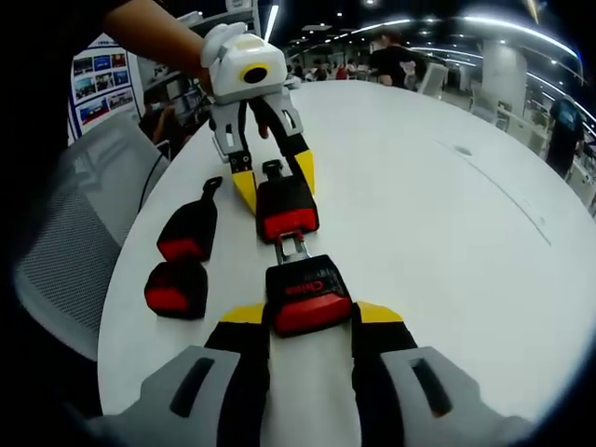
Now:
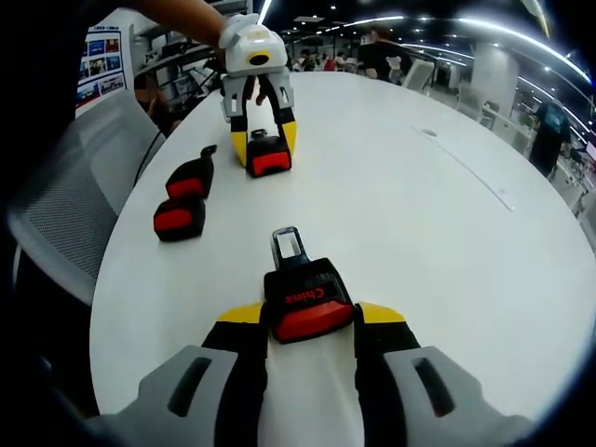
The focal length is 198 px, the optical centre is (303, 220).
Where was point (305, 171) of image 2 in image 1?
[333, 222]
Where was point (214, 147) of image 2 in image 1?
[219, 180]
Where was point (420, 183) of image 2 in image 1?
[469, 230]
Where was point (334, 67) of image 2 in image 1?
[346, 75]
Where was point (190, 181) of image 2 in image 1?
[184, 242]
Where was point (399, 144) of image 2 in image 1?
[437, 172]
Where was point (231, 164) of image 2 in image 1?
[239, 207]
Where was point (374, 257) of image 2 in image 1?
hidden
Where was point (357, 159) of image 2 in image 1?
[395, 199]
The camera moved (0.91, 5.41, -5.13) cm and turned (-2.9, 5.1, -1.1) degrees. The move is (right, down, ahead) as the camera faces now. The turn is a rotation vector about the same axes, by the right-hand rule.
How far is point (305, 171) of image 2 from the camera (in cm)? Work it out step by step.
Match in image 1: (333, 222)
Lens distortion: small
Without the rotation = (333, 222) rotated by (2.9, -5.1, 1.1) degrees = (315, 212)
Parallax in y = 212 - 171 = 41 px
Pixels from centre = 212 - 220 = -8 px
Depth = (focal length × move down - pixels from centre × move ahead) / parallax = (198 × 5.41 - (-8) × (-5.13)) / 41 = (1071.18 - 41.04) / 41 = 1030.14 / 41 = 25.1 cm
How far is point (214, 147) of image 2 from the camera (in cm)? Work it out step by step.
Match in image 1: (219, 180)
Lens distortion: too large to triangulate
Depth ≈ 31.4 cm
